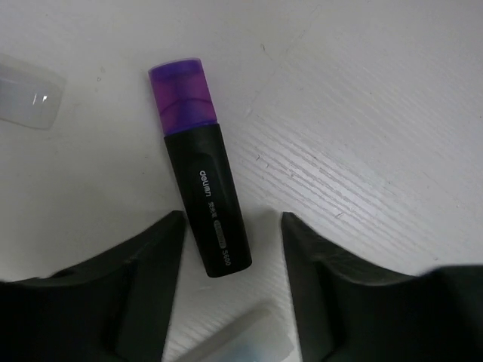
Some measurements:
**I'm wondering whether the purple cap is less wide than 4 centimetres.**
Yes

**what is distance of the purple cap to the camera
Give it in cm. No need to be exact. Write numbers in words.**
Fourteen centimetres

